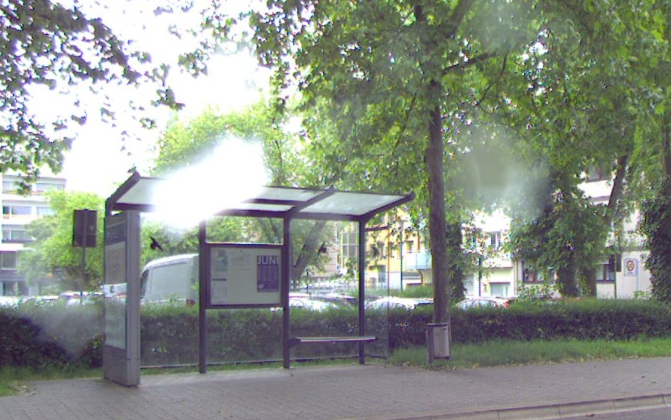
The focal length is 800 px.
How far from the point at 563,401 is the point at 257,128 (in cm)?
3222

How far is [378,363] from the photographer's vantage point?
1313cm

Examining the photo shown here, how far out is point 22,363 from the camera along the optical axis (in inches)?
486

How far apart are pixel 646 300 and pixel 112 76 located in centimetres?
1436

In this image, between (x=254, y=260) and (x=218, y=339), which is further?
(x=218, y=339)

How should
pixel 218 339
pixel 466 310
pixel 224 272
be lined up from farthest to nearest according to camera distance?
pixel 466 310, pixel 218 339, pixel 224 272

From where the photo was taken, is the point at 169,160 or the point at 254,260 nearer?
the point at 254,260

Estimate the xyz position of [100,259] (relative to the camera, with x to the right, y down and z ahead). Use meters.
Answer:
(-3.44, 0.71, 11.79)

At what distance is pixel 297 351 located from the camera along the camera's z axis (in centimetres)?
1566

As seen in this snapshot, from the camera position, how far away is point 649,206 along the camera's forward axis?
831 inches

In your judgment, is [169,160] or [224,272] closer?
[224,272]

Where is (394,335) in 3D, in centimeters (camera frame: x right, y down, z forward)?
(128, 260, 1704)

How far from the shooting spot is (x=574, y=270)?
2737 cm

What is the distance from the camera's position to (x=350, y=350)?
16325mm

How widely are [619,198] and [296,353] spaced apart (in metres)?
17.1

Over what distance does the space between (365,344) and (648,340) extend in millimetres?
6145

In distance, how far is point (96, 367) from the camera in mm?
12431

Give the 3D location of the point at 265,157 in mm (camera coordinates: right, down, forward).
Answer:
(-3707, -2641, 42856)

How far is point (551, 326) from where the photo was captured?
747 inches

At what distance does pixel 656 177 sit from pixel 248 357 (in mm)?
12415

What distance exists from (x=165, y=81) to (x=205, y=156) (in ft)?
91.4

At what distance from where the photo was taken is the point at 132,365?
1289cm

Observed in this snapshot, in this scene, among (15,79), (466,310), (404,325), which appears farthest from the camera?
(466,310)
